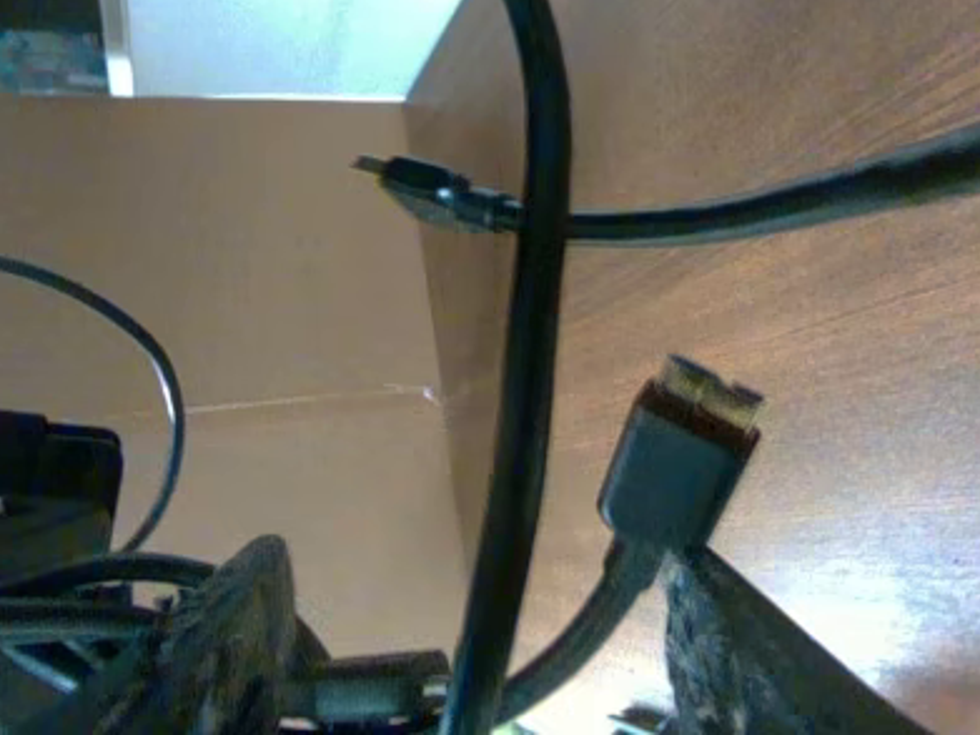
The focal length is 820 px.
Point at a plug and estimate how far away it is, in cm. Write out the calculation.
Location: (690, 435)
Opposite edges: (639, 544), (716, 378)
Span in pixels = √((716 − 639)² + (544 − 378)²) = 183 px
Real span ≈ 2.4 cm
Distance from the camera = focal length × real span / span in pixels = 820 × 2.4 / 183 = 10.8 cm
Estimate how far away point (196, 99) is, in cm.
105.8
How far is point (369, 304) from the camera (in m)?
1.054
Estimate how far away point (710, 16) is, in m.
0.537
